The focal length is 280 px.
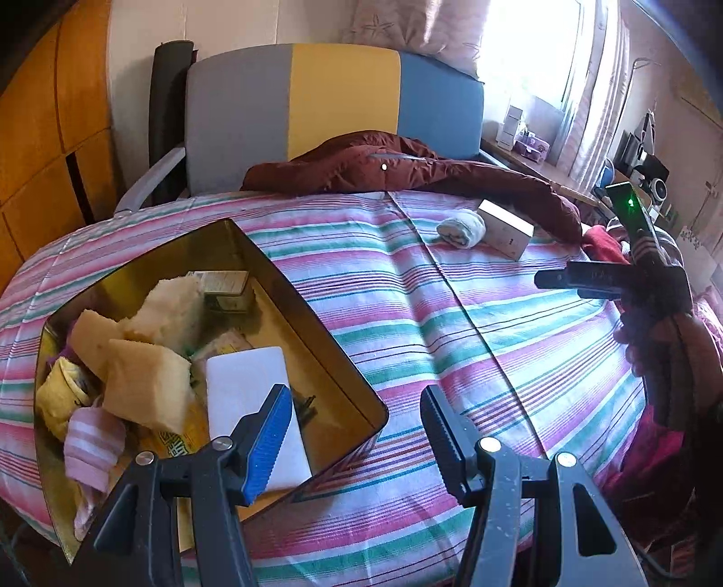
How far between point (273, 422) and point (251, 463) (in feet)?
0.079

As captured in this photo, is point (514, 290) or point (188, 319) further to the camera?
point (514, 290)

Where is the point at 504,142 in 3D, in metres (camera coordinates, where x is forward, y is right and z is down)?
(1.012, 0.718, -0.833)

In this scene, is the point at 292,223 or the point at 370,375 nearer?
the point at 370,375

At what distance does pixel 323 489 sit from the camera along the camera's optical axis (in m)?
0.163

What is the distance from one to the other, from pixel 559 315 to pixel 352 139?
19.33 inches

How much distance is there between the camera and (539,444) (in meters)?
0.189

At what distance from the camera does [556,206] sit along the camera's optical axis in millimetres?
435

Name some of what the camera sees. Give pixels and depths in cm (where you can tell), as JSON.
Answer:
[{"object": "wooden cabinet", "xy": [41, 149]}, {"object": "gold-lined box", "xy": [289, 289], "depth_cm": 21.1}, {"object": "white flat block", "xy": [253, 398], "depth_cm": 16.2}, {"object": "small carton", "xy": [224, 291], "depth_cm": 23.0}]

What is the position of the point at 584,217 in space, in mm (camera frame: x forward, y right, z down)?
(1046, 1236, -527)

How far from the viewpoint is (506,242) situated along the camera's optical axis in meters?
0.375

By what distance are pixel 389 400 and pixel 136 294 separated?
29.4cm

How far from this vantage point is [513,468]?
60mm

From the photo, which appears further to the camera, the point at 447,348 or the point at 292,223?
the point at 292,223

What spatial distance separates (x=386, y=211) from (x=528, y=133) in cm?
134.7

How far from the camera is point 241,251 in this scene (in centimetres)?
28.0

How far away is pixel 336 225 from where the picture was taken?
36.7 centimetres

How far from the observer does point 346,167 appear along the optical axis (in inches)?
15.28
